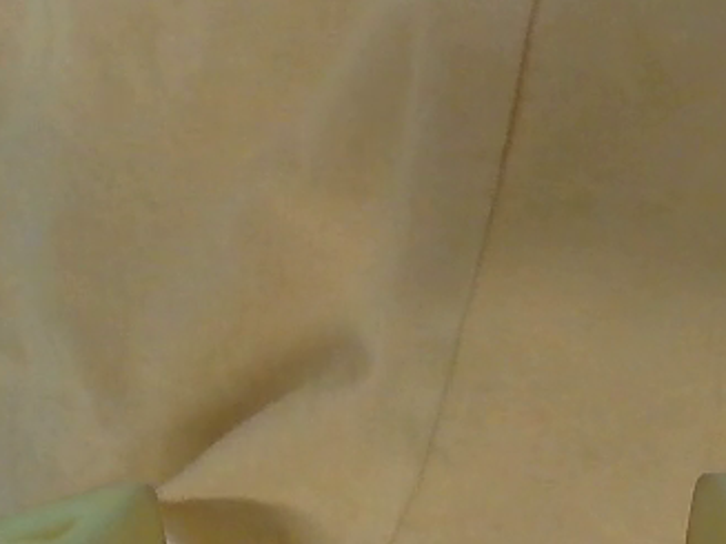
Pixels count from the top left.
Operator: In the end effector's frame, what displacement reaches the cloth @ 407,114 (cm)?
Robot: 0.3 cm left, 0.8 cm up and 10.7 cm forward.
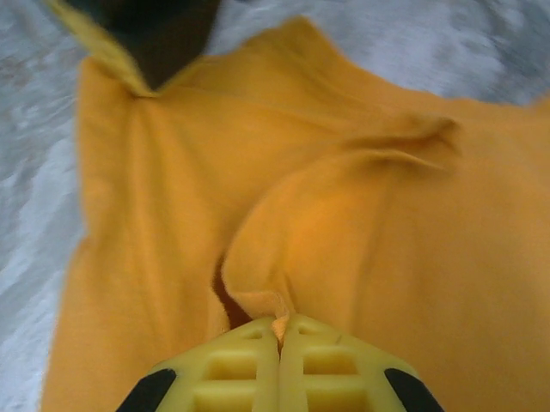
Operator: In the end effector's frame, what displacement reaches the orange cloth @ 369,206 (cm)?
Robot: 4.2 cm right, 0.6 cm up and 7.0 cm forward.
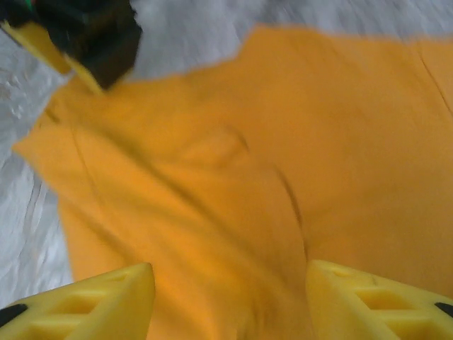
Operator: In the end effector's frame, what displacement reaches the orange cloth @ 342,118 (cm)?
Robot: 10.3 cm right, 0.8 cm up and 17.4 cm forward.
